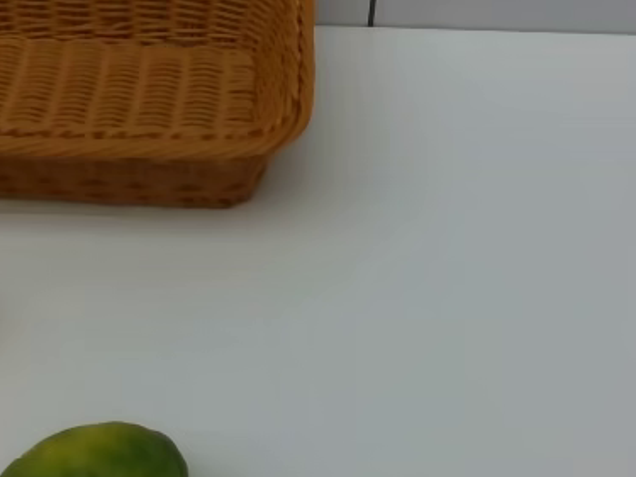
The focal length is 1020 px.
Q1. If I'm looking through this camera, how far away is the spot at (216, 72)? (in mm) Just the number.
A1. 642

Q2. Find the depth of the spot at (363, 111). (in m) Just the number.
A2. 0.635

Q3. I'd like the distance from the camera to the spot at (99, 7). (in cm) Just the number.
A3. 64.6

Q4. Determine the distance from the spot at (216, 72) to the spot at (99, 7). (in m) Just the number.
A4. 0.085

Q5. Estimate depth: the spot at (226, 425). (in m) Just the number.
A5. 0.455

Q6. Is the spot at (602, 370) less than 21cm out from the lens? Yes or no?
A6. No

